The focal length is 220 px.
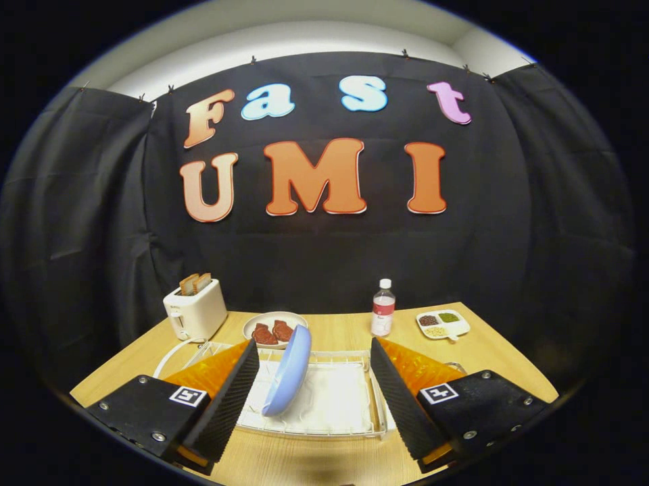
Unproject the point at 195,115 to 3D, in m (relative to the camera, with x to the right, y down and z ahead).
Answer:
(-0.549, -0.656, 0.687)

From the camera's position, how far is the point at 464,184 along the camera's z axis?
670mm

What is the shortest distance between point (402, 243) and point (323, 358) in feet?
1.61

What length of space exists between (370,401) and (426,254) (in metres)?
0.58

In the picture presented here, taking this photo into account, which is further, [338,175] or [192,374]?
[338,175]

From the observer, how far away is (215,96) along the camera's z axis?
2.198ft

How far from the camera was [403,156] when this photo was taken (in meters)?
0.68

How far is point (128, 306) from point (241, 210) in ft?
2.28

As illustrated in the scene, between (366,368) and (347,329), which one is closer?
(366,368)

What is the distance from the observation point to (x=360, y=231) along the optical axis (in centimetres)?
72.8

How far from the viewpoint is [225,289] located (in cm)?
80.1

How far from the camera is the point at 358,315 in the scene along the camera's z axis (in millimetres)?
700

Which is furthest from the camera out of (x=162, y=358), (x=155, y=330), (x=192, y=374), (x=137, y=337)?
(x=137, y=337)

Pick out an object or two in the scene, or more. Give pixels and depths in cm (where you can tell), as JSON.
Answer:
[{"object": "white toaster", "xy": [195, 309], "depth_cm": 46.8}, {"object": "clear bottle", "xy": [382, 308]}, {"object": "white wire dish rack", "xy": [341, 418]}, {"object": "light blue plate", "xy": [286, 370]}, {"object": "white cord", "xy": [169, 354]}]

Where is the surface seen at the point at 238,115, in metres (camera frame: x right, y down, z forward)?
(-0.328, -0.585, 0.684)

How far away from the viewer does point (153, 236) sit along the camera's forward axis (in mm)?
761

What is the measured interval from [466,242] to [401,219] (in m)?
0.29

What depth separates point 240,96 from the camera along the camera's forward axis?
0.67 metres
